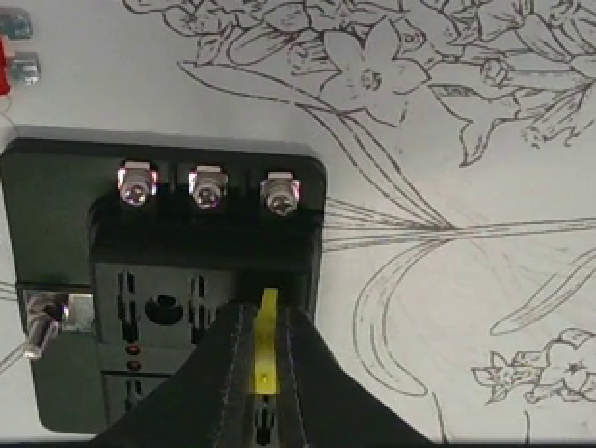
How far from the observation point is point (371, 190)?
16.7 cm

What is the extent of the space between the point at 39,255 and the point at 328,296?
0.069m

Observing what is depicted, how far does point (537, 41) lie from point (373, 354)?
0.086 m

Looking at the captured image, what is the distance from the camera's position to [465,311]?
185 mm

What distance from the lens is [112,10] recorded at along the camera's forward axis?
0.483ft

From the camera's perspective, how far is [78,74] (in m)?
0.154

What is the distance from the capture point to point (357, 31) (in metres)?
0.149

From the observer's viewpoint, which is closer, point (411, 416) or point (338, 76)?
point (338, 76)

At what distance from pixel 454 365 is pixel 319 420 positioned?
0.371 feet

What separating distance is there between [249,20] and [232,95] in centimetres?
1.6

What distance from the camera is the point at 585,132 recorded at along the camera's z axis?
15.9cm

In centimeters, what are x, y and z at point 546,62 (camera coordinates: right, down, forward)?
(4.9, -3.2, 15.1)

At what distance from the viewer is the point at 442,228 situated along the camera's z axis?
172 mm

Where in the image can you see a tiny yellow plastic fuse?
[269,329]

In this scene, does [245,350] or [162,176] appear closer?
[245,350]

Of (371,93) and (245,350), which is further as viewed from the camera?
(371,93)

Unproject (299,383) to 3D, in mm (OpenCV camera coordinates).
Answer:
(0, 21, 100)

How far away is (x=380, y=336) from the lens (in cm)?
18.9
